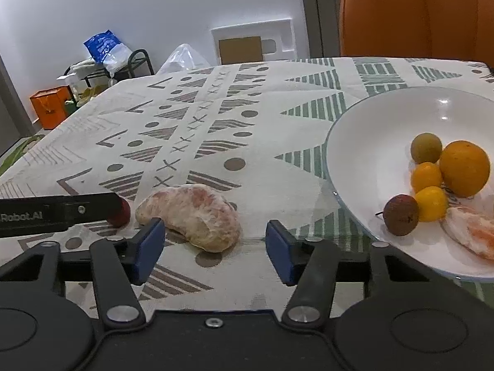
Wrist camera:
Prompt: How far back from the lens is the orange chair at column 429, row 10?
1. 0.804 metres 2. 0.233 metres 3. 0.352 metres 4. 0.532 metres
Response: 4. 0.532 metres

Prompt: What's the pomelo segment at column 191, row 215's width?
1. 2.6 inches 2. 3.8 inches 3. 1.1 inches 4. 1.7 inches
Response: 4. 1.7 inches

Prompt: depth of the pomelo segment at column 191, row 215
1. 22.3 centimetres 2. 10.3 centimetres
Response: 1. 22.3 centimetres

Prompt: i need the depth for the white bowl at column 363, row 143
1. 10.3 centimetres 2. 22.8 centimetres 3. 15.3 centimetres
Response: 2. 22.8 centimetres

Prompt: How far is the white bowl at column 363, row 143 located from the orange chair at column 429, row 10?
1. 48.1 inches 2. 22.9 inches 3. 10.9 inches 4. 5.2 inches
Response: 2. 22.9 inches

